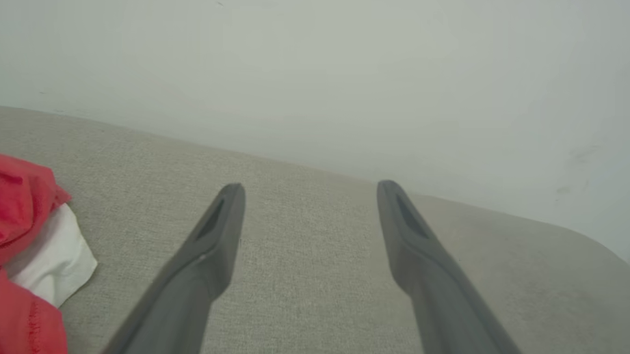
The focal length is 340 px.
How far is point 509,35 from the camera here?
588 millimetres

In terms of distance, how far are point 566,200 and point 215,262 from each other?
0.979 metres

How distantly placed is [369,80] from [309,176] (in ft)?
0.823

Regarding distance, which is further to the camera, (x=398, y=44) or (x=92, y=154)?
(x=398, y=44)

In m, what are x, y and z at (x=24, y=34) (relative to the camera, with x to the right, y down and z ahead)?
(-0.472, -0.231, 0.528)

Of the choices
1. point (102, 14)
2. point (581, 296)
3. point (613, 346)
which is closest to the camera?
point (613, 346)

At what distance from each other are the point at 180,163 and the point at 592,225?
1031 millimetres

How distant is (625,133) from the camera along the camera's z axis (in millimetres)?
719

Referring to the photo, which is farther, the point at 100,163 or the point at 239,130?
the point at 239,130

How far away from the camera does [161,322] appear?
66mm

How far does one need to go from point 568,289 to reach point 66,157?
0.613m

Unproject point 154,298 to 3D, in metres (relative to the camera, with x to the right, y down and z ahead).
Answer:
(-0.033, 0.025, 0.069)

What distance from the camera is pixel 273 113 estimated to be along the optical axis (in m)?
0.630

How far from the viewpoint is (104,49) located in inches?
21.68

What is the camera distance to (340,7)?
1.783 feet

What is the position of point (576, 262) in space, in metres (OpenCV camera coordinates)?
(0.404, 0.133, 0.497)

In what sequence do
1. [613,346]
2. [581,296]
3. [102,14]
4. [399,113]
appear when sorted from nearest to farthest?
[613,346], [581,296], [102,14], [399,113]

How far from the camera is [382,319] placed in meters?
0.287

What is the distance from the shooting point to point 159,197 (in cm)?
33.2

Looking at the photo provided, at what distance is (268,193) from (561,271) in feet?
1.383

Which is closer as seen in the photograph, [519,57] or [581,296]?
[581,296]

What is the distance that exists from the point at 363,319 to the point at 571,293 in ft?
1.044

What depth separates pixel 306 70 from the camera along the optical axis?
0.593m
